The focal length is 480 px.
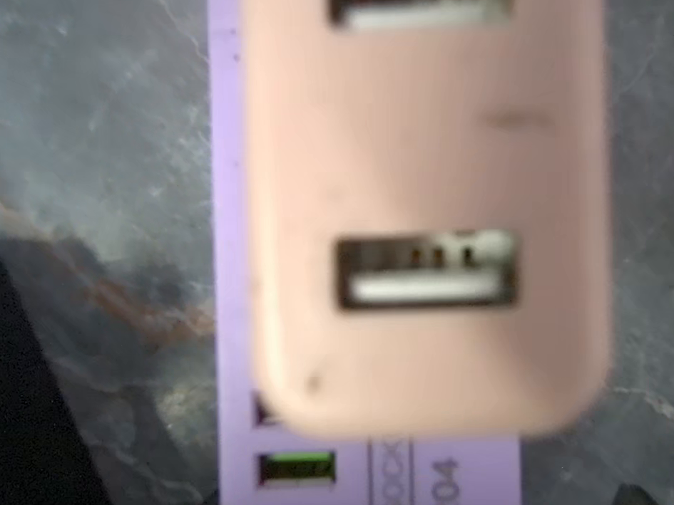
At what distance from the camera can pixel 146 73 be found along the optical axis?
11.7 cm

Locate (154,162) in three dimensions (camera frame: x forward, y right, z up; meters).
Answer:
(0.117, -0.039, 0.019)

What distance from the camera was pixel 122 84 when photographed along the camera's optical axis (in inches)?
4.63

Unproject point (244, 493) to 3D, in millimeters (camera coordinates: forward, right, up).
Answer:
(82, -14, -36)

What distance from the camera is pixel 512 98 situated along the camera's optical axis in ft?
0.101

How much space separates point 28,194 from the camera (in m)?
0.122

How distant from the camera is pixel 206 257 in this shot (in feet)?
0.379

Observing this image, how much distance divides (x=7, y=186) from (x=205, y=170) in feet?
0.144

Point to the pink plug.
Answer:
(426, 140)

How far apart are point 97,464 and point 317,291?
0.358 ft

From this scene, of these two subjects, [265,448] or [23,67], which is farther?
[23,67]

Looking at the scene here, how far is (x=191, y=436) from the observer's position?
0.117 metres

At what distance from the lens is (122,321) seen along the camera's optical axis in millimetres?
119

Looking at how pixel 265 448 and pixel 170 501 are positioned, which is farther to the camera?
pixel 170 501

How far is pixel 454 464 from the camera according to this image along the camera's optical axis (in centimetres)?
7.7

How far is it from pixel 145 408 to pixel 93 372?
14 mm

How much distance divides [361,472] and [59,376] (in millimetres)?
78
